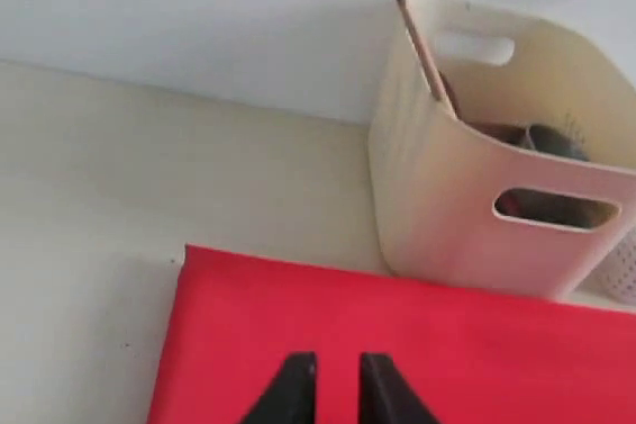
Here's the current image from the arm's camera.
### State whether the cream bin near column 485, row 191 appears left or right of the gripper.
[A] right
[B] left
A

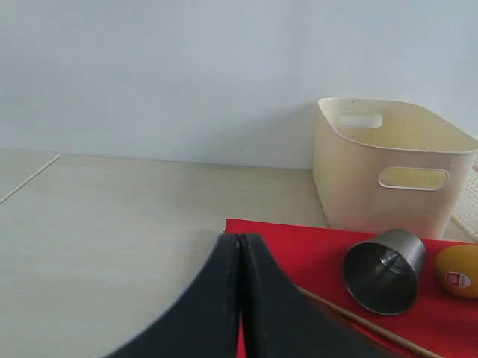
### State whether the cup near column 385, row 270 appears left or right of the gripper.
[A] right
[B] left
A

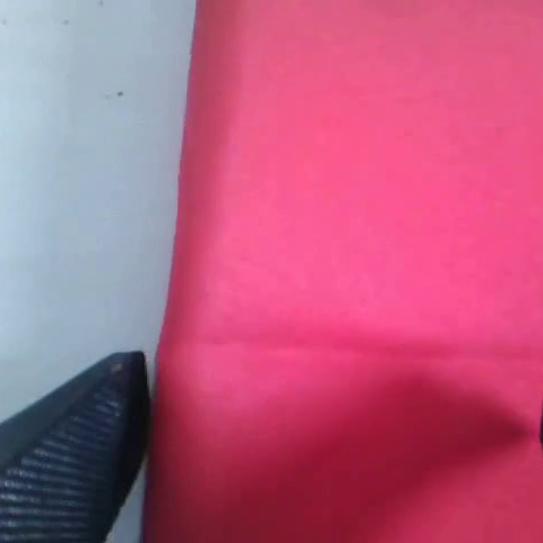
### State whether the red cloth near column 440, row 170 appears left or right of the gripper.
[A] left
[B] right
B

